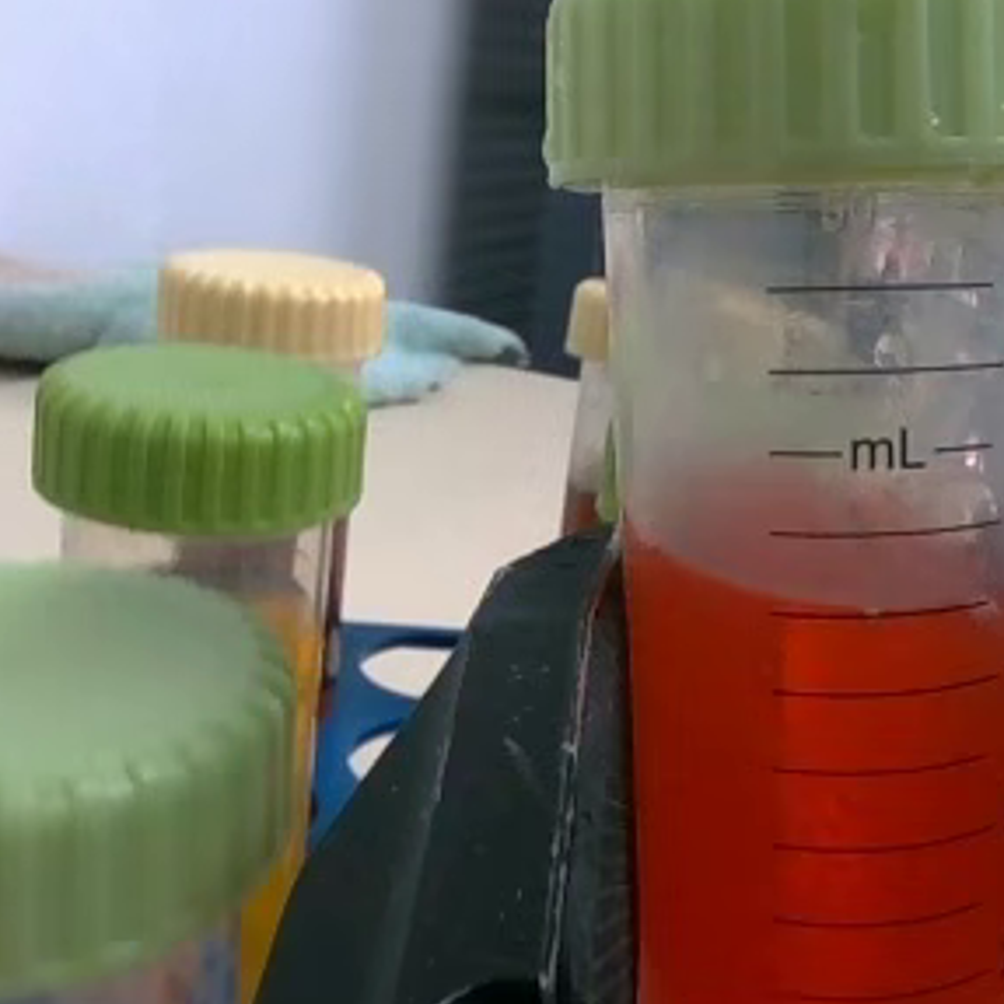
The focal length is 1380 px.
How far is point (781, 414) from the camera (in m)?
0.076
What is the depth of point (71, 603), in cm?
10.8
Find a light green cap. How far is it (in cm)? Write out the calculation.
Location: (180, 439)
Edge pixels: (38, 430), (362, 449)
Size in the image = sqrt((362 - 38)**2 + (449 - 430)**2) = 325 px
Actual size ~ 3.5 cm
Distance = focal length * actual size / size in the image = 1380 * 3.5 / 325 = 14.9 cm
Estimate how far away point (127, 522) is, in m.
0.146
